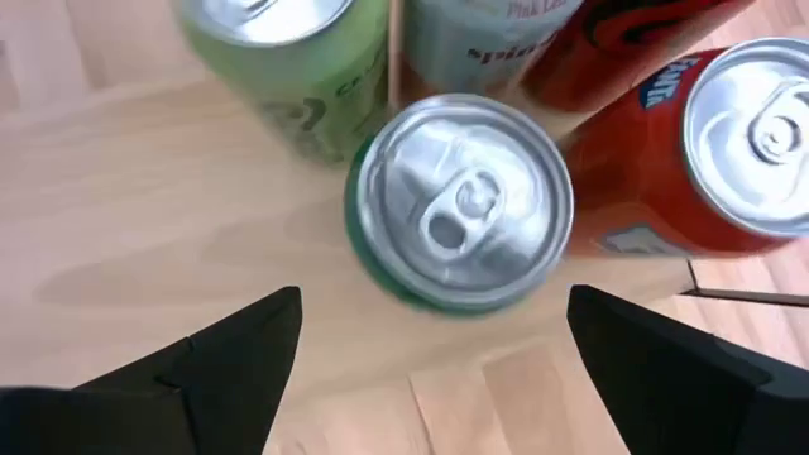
Q1. What vertical jog, in the end effector's frame, puts the fingertips in line with the green can at <296, 51>?
A: 0.063 metres up
B: 0.063 metres down
A1. A

Q2. What's the left-right separation from the fingertips to the green can at <296, 51>?
A: 0.040 metres to the left
B: 0.040 metres to the right
A2. A

Q3. Along the gripper's pointing direction, how far is the fingertip plane from the red can at <687, 158>?
A3. 0.013 metres

Q4. Compared with the jaws, is the red can at <687, 158> on the left or the right?
A: right
B: left
A4. A

